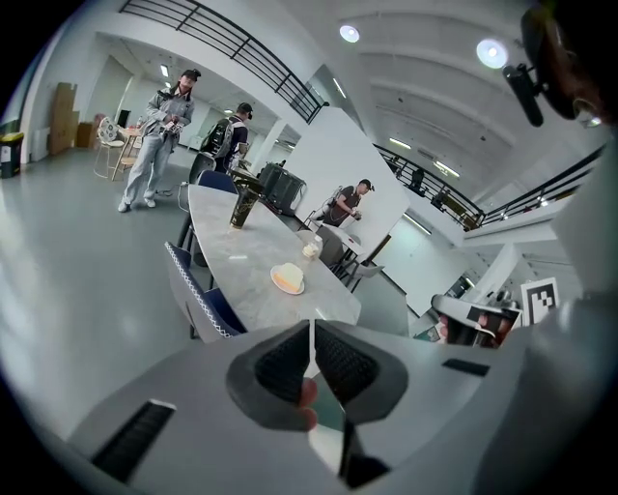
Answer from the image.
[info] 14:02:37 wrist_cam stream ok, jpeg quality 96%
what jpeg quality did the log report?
96%

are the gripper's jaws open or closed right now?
closed, or very nearly

Estimate depth: the tall dark cup at pixel (242,206). [metres]
~0.59 m

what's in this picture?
a fisheye view over a gripper of a bright indoor space with a pale table, some chairs and a few people in caps standing around.

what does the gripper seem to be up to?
it looks like it's being held facing the table, maybe about to pick up something on it, though the exact task isn't clear.

What's the camera's distance to pixel (421,204) (metres)?
~3.55 m

Which one's further back, pixel (305,167) or the small pale cup at pixel (311,250)?
Pixel (305,167)

